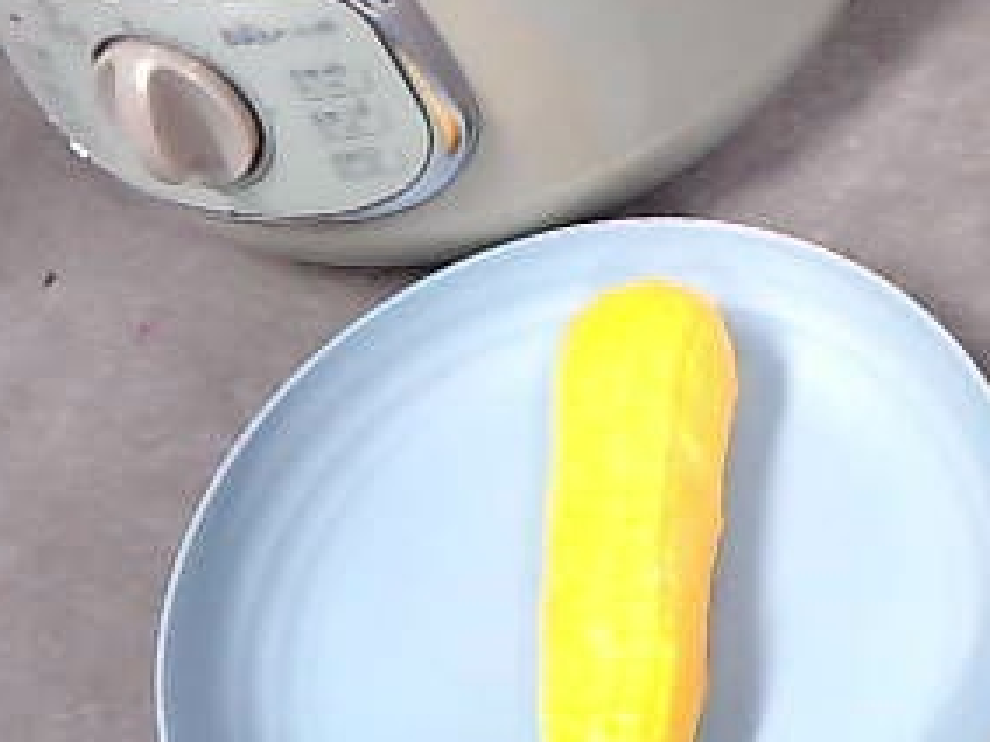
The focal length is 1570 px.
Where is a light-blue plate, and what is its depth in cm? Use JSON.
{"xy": [351, 645], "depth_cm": 38.2}
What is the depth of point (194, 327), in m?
0.451
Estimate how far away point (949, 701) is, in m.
0.335
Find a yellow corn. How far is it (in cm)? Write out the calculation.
Location: (645, 372)
Edge pixels: (548, 553), (712, 563)
Size in pixels = sqrt((712 - 548)^2 + (563 - 553)^2) = 164 px
True size ≈ 3.6 cm
Distance = focal length * true size / size in pixels = 1570 * 3.6 / 164 = 34.5 cm
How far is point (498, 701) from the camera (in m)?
0.365
